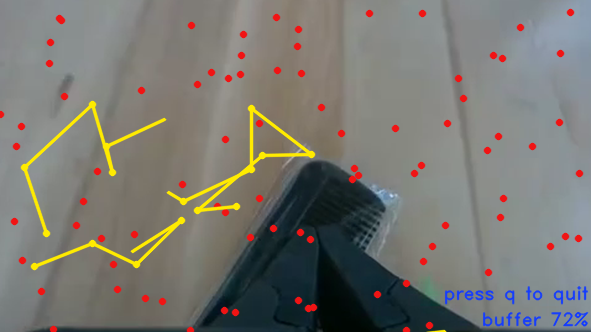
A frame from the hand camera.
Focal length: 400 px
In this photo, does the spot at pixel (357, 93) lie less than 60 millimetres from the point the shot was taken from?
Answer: nope
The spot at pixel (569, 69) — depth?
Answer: It's 170 millimetres away.
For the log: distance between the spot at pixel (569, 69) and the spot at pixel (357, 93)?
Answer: It's about 97 millimetres.
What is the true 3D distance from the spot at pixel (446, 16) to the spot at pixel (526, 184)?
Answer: It's about 81 millimetres.
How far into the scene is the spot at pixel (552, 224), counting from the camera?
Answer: 134 millimetres.
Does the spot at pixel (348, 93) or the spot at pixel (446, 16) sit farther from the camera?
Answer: The spot at pixel (446, 16) is deeper.
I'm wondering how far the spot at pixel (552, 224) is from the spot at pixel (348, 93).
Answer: Estimated: 81 millimetres.
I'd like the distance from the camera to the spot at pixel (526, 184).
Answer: About 140 millimetres from the camera.
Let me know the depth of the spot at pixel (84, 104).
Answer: Depth: 128 millimetres.
